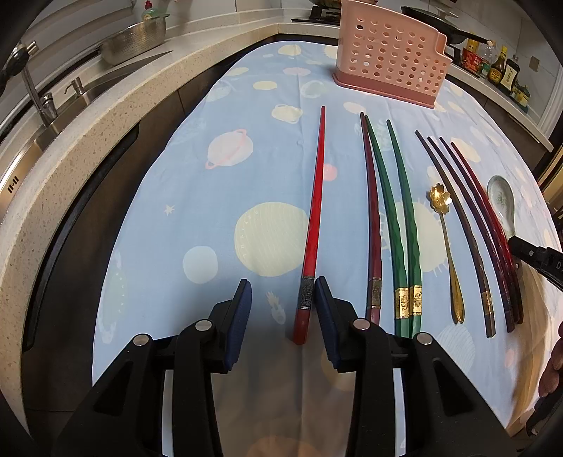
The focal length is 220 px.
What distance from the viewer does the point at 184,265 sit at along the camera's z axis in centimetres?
12.9

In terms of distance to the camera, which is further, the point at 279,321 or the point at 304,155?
the point at 304,155

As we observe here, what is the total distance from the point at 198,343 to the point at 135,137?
0.247 m

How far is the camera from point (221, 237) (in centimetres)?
13.9

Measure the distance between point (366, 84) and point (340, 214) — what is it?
24.8cm

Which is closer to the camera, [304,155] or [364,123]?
[304,155]

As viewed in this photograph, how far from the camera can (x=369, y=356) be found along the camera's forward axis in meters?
0.056

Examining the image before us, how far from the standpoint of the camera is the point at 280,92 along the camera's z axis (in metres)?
0.242

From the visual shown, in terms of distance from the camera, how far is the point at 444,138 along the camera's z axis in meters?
0.214

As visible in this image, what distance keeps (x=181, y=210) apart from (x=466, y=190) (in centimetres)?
27.3

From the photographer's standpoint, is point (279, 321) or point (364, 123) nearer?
point (279, 321)

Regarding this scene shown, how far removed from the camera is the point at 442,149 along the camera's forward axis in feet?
0.652

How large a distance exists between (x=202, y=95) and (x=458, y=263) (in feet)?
1.403

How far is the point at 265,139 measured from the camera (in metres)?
0.189

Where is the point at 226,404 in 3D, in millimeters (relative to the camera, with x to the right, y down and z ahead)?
(-31, 98, 87)

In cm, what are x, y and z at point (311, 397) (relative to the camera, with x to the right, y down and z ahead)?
(1.6, 9.2, 9.0)

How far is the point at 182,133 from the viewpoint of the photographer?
7.88 inches
